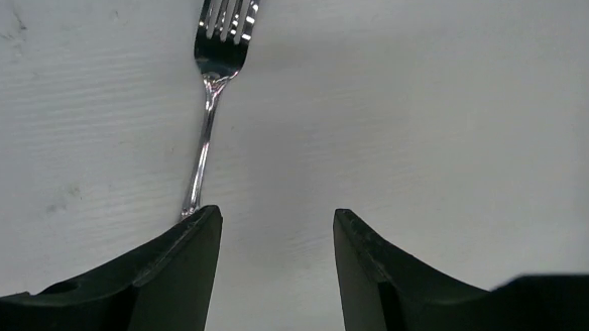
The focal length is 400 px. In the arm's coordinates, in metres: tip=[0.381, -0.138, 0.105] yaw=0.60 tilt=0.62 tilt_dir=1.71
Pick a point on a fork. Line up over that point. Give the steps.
Fork: at (221, 32)
Where the gripper would land: (239, 155)
Error right in the image: about -0.007 m
Error up in the image: about 0.066 m
Image right, in the arm's axes = (cos(yaw), sin(yaw)) = (cos(0.60), sin(0.60)) = (0.825, 0.565)
Image up, in the arm's axes = (-sin(yaw), cos(yaw)) = (-0.565, 0.825)
Move = error right * image right + error up * image up = -0.007 * (0.825, 0.565) + 0.066 * (-0.565, 0.825) = (-0.043, 0.050) m
New position = tip + move = (0.381, -0.138) + (-0.043, 0.050) = (0.338, -0.088) m
Length of the move = sqrt((-0.043)^2 + 0.050^2) = 0.066 m
Already lined up (within 0.02 m)? 0.066 >= 0.02, so no
